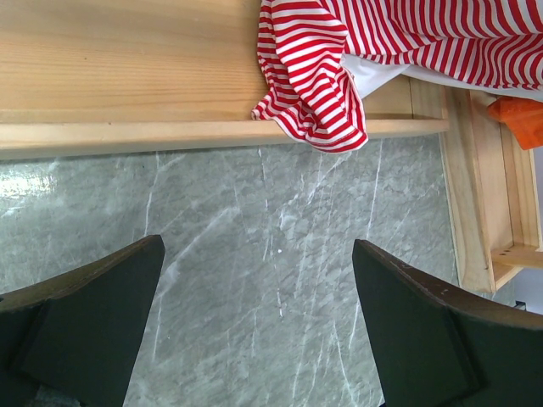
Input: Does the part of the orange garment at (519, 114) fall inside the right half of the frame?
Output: yes
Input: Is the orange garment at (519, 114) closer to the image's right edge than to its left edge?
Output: yes
